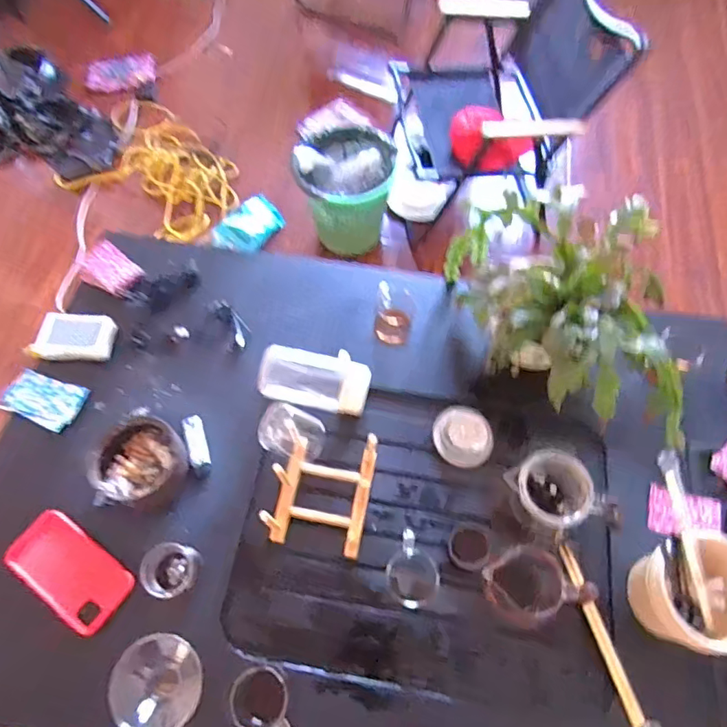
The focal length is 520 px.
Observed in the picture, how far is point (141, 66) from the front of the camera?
6.487 ft

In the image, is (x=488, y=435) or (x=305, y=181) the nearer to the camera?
(x=488, y=435)

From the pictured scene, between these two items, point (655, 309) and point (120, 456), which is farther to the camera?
point (655, 309)

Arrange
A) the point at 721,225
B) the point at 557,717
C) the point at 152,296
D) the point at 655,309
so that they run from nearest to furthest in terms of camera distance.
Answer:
the point at 557,717
the point at 655,309
the point at 152,296
the point at 721,225

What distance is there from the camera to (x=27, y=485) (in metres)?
0.72

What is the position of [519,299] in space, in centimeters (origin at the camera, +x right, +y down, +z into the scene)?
(18.6, -7.6, 62.2)

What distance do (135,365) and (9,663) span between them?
17.43 inches

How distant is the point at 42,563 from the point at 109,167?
1.49 m

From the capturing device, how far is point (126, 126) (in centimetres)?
179.8

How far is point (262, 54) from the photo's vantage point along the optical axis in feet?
6.63

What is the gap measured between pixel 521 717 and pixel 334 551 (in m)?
0.29

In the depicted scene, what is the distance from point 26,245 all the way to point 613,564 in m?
1.69

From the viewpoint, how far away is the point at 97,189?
5.366 feet

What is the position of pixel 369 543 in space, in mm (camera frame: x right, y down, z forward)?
(8, 234, 678)

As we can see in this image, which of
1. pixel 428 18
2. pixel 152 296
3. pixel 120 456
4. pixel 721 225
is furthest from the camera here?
pixel 428 18

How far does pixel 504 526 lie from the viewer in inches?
26.50

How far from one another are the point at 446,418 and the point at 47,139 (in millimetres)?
1812

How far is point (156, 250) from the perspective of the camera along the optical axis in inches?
33.84

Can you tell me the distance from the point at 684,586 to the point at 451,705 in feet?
0.99

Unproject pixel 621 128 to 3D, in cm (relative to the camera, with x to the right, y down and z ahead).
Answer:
(89.8, -81.9, 181.5)

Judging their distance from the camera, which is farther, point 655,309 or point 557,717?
point 655,309

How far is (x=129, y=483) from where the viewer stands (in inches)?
26.49

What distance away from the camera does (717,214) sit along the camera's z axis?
5.446 feet
